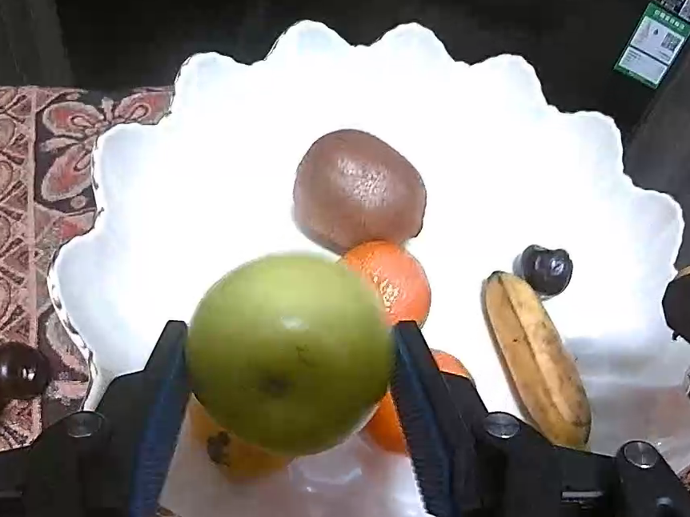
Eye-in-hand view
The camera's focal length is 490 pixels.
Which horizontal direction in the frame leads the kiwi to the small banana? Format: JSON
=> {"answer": "right"}
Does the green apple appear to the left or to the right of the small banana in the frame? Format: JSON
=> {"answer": "left"}
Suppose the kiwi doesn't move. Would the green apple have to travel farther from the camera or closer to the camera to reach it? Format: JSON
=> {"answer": "farther"}
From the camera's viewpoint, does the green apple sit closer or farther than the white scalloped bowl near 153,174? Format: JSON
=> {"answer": "closer"}
